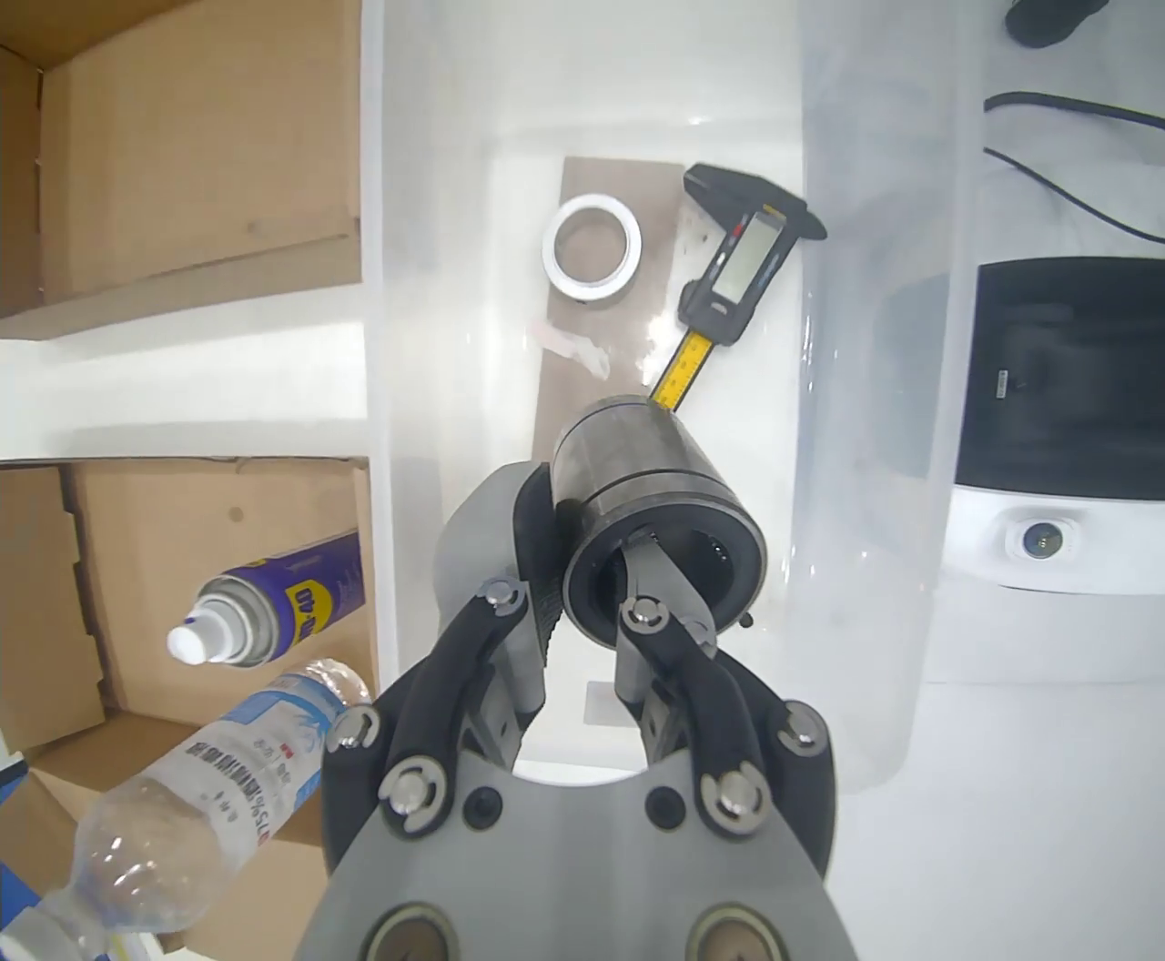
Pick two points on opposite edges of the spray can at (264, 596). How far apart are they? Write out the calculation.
Actual size: about 4.2 cm
Endpoints: (254, 562), (282, 654)
Apparent size = sqrt((282 - 254)^2 + (654 - 562)^2) = 96 px
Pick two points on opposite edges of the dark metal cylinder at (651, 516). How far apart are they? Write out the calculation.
Actual size: about 4.8 cm
Endpoints: (559, 530), (741, 504)
Apparent size = sqrt((741 - 559)^2 + (530 - 504)^2) = 184 px
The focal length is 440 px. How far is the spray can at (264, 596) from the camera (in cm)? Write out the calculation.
Distance = focal length * actual size / apparent size = 440 * 4.2 / 96 = 19.2 cm
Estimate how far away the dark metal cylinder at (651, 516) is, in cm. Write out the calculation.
Distance = focal length * actual size / apparent size = 440 * 4.8 / 184 = 11.5 cm
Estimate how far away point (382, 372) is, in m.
0.151
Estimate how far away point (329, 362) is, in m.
0.257
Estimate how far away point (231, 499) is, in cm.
27.8
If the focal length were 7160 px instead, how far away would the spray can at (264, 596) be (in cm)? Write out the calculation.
Distance = focal length * actual size / apparent size = 7160 * 4.2 / 96 = 313.2 cm
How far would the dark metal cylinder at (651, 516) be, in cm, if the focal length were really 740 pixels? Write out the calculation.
Distance = focal length * actual size / apparent size = 740 * 4.8 / 184 = 19.3 cm
